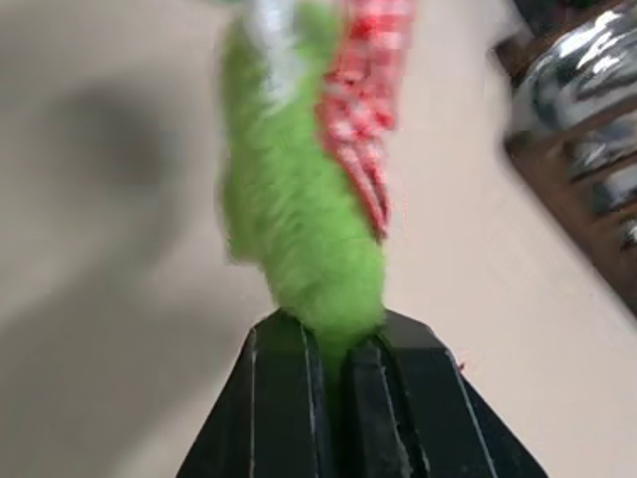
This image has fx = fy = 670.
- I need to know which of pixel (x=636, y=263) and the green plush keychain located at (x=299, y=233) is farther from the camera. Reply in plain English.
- Pixel (x=636, y=263) lies farther out.
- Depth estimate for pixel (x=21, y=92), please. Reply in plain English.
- Looks like 15.2 cm.
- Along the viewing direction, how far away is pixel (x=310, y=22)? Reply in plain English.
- Approximately 10.7 cm.
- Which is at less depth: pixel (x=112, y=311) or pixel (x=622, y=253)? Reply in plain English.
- Pixel (x=112, y=311), I think.
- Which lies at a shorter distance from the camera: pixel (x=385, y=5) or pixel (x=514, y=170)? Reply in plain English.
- Pixel (x=385, y=5) is closest.
